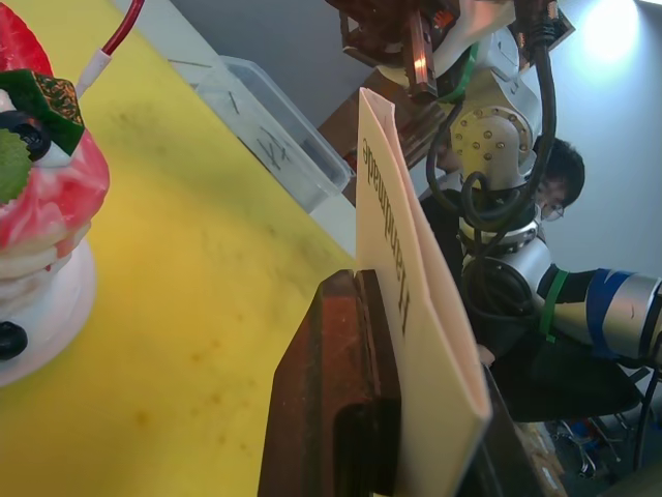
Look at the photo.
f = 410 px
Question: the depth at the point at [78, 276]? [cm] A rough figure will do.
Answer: 18 cm from the camera.

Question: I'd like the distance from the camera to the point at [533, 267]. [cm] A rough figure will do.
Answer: Maybe 34 cm.

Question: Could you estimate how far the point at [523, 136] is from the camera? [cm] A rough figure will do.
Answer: It's roughly 29 cm from the lens.

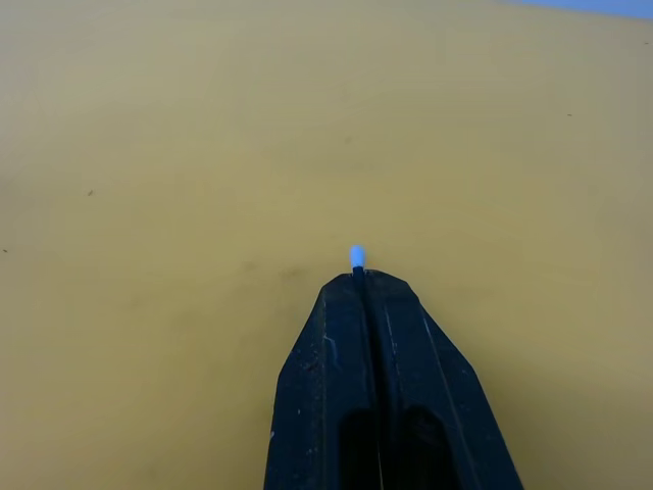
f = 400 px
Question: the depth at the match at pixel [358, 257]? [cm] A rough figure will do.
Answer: 11 cm from the camera.

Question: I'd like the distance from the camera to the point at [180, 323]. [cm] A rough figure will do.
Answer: Maybe 10 cm.

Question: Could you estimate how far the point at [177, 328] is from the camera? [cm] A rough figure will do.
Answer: It's roughly 10 cm from the lens.

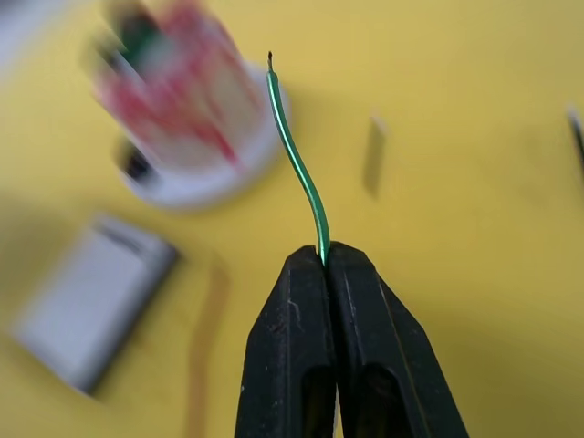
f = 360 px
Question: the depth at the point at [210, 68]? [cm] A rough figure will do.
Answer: 18 cm from the camera.

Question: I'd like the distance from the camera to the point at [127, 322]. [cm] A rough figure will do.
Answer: Maybe 19 cm.

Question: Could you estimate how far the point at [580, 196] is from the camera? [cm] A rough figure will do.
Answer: It's roughly 16 cm from the lens.

